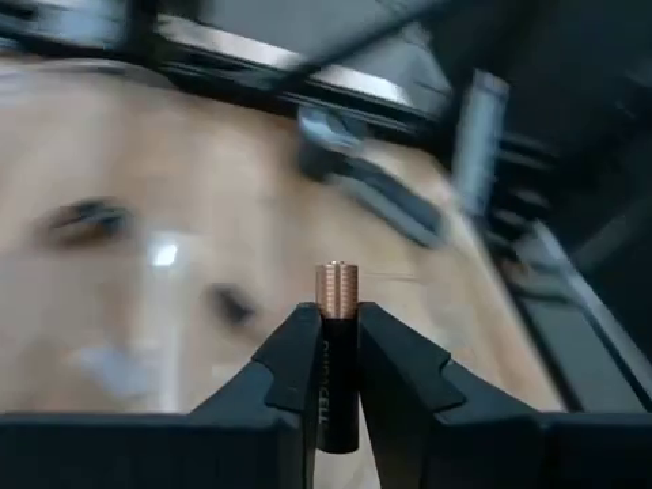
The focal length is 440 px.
sensor-to-point [288, 144] distance: 0.470 m
sensor-to-copper-tipped battery @ [336, 356] distance: 0.098 m
sensor-to-point [152, 224] distance: 0.324 m
sensor-to-point [44, 150] distance: 0.334 m
sensor-to-point [243, 379] distance: 0.066 m
sensor-to-point [230, 224] distance: 0.355 m
depth of point [451, 184]: 0.543 m
estimated depth of point [538, 379]: 0.362 m
